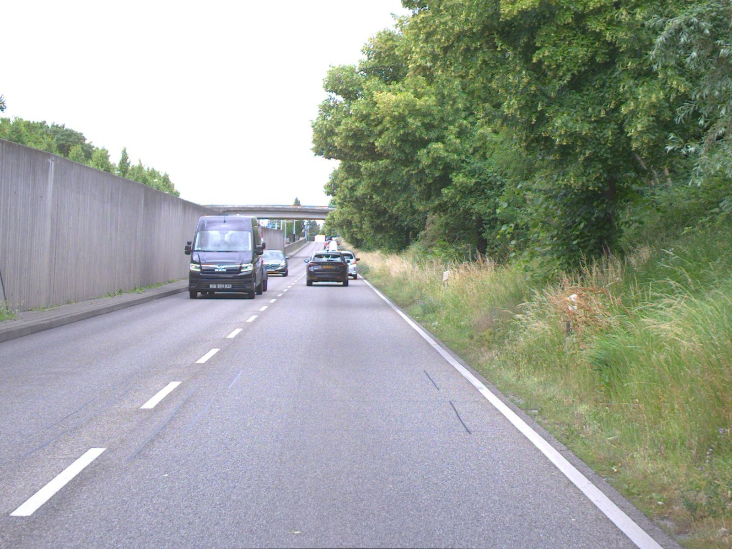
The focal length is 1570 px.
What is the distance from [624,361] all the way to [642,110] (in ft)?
21.8

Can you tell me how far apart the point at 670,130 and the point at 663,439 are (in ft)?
31.9

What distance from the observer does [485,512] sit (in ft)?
30.2

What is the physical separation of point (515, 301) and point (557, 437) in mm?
14862

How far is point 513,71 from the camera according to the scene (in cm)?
2222

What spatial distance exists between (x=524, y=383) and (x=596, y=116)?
5447 millimetres

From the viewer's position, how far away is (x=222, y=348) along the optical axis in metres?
23.8

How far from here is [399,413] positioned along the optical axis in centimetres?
1481

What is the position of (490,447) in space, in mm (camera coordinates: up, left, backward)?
(-1337, -965, -12196)

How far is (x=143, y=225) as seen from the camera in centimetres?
4569

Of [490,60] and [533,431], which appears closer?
[533,431]

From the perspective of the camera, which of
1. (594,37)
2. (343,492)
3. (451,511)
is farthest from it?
(594,37)

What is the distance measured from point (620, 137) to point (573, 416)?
797cm

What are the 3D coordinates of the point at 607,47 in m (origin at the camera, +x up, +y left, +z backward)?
(3.08, -3.30, -21.46)

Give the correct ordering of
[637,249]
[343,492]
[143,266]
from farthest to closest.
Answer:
[143,266], [637,249], [343,492]

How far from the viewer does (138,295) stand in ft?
140

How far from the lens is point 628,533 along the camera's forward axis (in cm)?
858

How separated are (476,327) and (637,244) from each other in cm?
582

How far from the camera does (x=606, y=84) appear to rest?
21.7 m

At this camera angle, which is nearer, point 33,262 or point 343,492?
point 343,492

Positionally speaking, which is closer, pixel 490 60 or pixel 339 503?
pixel 339 503

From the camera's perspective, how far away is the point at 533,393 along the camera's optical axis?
16.6 meters

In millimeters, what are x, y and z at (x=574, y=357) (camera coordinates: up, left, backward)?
(-936, -2372, -17848)
